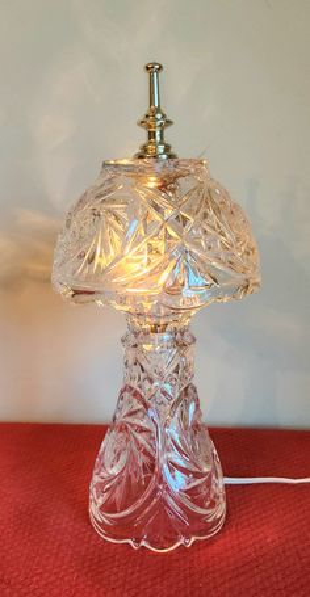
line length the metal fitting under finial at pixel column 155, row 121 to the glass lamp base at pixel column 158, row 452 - 23.0cm
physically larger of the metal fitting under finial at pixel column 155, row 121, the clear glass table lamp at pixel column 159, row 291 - the clear glass table lamp
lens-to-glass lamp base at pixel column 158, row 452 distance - 66.4cm
